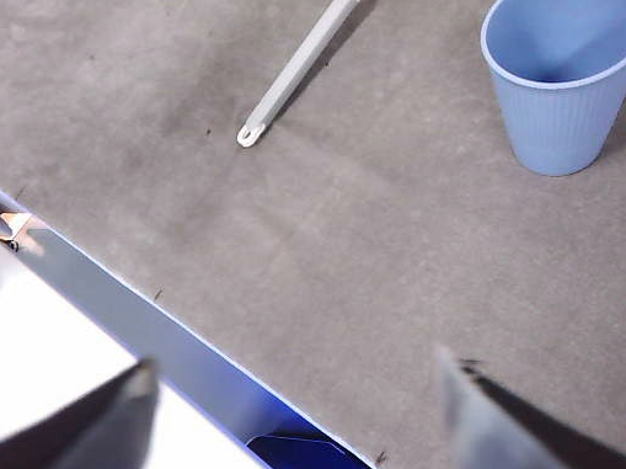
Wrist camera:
Q: Teleop check: in the wrist view, should I jog up or down to line up with the cup brush located at (x=300, y=70), and how far?
(a) 5 cm up (b) 5 cm down
A: a
Q: How far is the cup brush located at (x=300, y=70) from me, looking through this camera?
(a) 27 cm (b) 9 cm (c) 47 cm (d) 15 cm
A: c
